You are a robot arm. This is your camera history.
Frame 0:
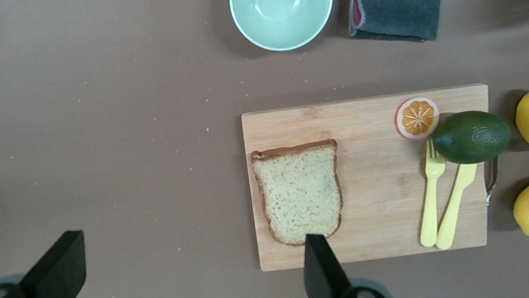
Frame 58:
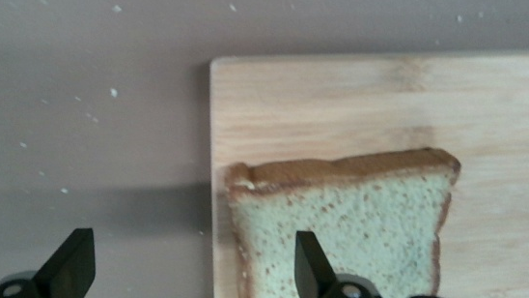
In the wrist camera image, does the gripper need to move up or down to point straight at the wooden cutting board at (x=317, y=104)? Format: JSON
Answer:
{"value": "up"}
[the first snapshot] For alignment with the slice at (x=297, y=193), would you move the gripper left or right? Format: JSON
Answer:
{"value": "right"}
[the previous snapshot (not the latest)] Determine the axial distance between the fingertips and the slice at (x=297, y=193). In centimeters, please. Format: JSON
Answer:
{"value_cm": 33.6}
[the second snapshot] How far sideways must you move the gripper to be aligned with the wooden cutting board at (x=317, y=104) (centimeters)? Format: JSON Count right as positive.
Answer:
{"right_cm": 5.8}
